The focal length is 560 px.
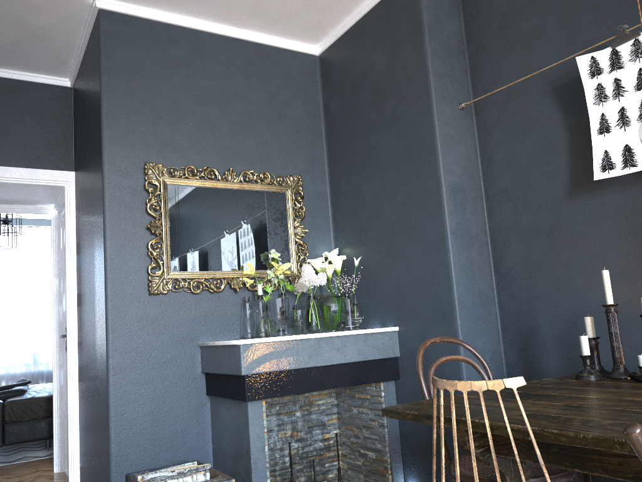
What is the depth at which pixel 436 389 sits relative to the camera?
1404mm

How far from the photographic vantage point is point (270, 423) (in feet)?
11.0

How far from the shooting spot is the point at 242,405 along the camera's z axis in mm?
2811

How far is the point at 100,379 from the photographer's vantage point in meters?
3.14

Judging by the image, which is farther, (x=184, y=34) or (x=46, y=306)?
(x=46, y=306)

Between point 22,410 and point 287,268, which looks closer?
point 287,268

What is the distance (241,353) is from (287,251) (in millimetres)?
1033

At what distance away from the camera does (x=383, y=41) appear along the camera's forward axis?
337cm

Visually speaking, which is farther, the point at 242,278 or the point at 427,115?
the point at 242,278

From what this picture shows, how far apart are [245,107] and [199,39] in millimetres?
507

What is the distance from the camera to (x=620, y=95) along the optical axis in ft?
7.62

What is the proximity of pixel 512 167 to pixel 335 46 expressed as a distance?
1612 mm

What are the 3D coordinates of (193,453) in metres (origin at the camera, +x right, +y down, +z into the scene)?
(-0.72, 1.14, 3.13)

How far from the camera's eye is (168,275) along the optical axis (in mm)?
3185

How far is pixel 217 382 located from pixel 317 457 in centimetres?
88

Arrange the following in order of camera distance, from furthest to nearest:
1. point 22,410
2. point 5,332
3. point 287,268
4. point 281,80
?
point 5,332 → point 22,410 → point 281,80 → point 287,268

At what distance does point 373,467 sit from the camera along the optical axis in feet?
10.7

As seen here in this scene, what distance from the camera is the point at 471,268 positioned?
2.94 meters

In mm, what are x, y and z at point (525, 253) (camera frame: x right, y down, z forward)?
(1043, 20, 2842)

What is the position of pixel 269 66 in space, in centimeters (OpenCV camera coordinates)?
(-35, -125, 380)

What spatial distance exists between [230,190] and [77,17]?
4.62 ft

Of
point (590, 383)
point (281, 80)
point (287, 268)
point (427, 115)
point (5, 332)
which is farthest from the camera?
point (5, 332)

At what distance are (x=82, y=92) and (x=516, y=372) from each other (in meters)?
3.27
